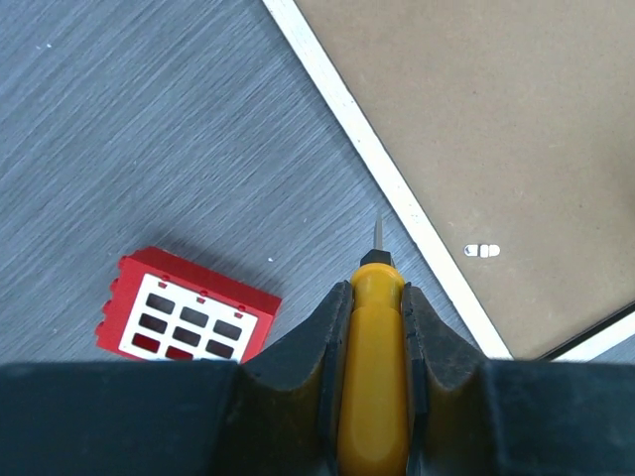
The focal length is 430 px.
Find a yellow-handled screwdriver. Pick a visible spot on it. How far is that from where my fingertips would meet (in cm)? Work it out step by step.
Where the fingertips would meet: pixel (374, 292), depth: about 14.9 cm
Yellow-handled screwdriver: pixel (386, 458), depth: about 6.2 cm
Ahead = object depth - fingertip depth = 6.2 - 14.9 = -8.7 cm
Right of the fingertips: about 0.3 cm
Down from the fingertips: about 1.4 cm
Total distance = sqrt(ahead^2 + right^2 + down^2) = sqrt((-8.7)^2 + 0.3^2 + 1.4^2) = 8.8 cm
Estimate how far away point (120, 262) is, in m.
0.26
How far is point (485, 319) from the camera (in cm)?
29.8
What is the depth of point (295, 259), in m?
0.29
